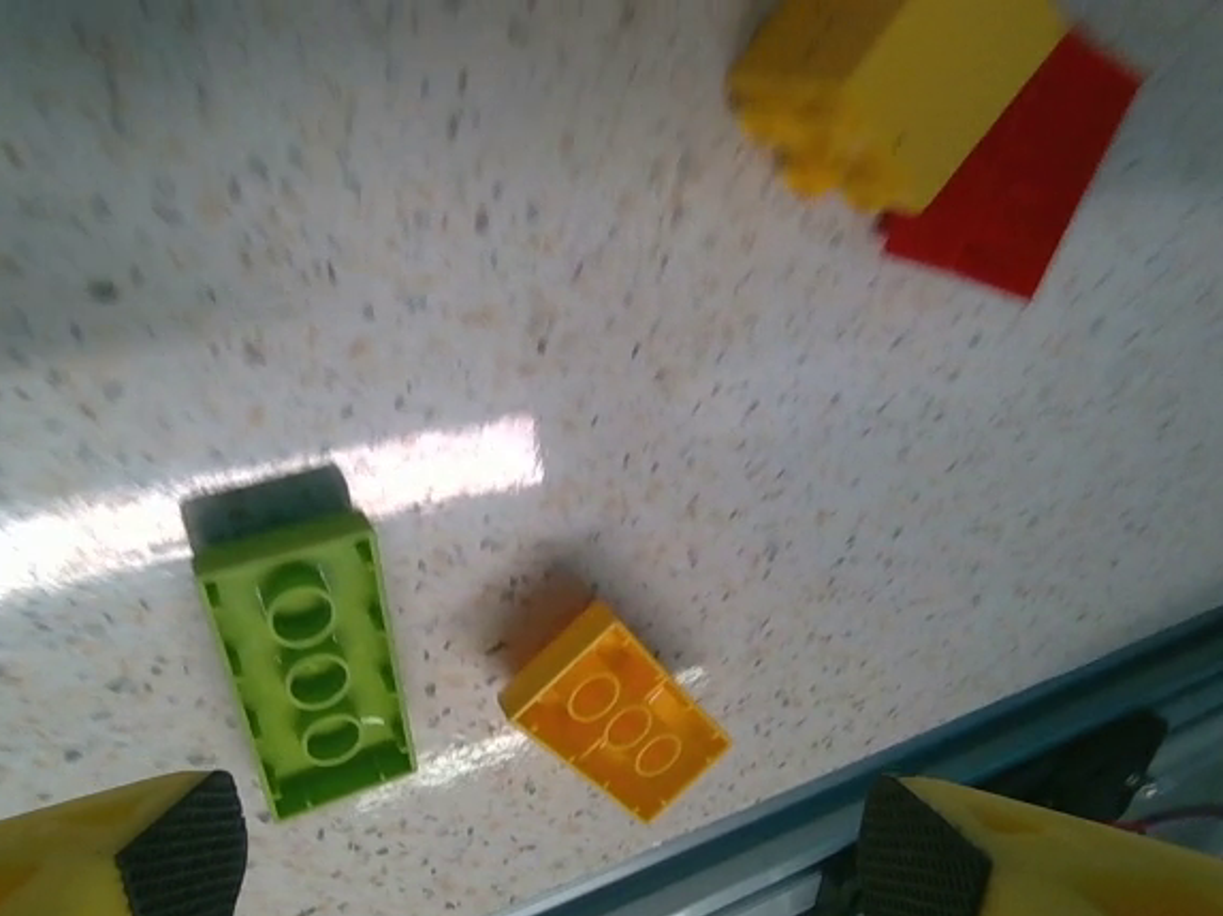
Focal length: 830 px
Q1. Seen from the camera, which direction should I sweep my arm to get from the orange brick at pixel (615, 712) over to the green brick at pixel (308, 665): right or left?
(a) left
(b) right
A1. a

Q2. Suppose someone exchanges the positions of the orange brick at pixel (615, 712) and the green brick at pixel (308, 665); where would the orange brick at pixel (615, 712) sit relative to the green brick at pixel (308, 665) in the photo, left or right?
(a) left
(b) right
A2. a

